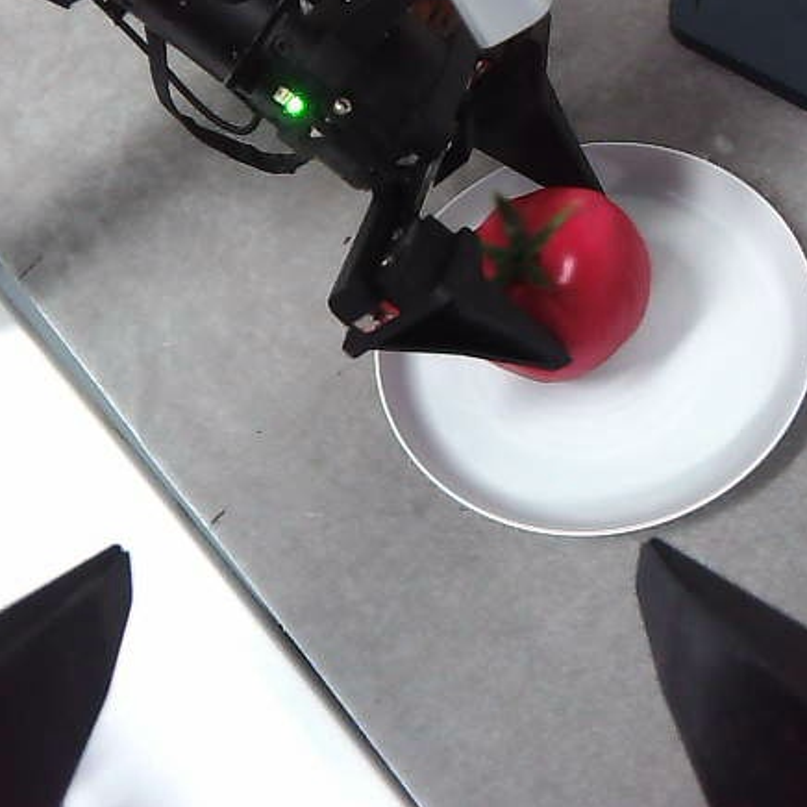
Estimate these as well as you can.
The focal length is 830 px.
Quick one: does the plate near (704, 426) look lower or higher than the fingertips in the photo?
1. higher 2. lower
1
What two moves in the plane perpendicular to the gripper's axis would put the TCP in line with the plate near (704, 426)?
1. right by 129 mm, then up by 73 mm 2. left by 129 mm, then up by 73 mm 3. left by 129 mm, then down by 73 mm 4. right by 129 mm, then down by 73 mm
4
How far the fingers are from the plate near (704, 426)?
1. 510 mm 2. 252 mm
2
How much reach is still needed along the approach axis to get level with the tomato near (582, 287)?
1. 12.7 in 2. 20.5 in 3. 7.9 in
3
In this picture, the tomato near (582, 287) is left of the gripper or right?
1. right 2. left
1
